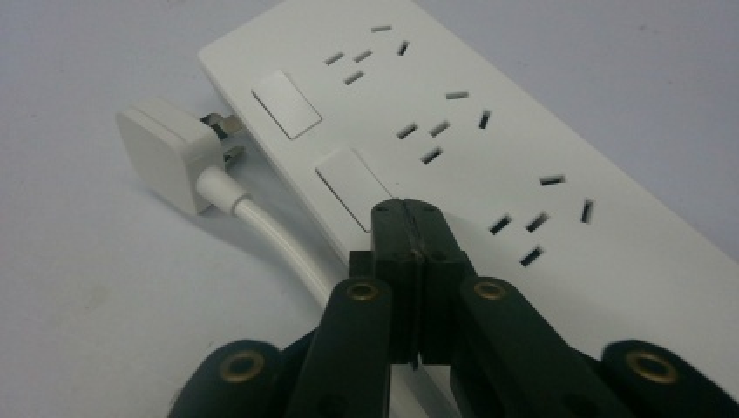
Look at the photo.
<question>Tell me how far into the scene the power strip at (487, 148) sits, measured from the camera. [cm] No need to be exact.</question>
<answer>13 cm</answer>
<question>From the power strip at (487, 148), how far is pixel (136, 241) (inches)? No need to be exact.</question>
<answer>5 in</answer>
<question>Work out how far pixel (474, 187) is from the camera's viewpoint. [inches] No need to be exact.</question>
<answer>5 in</answer>
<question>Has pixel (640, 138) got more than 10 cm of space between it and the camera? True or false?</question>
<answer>true</answer>
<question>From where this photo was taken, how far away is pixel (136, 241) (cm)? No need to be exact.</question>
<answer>15 cm</answer>
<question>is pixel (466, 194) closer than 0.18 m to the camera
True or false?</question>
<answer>true</answer>
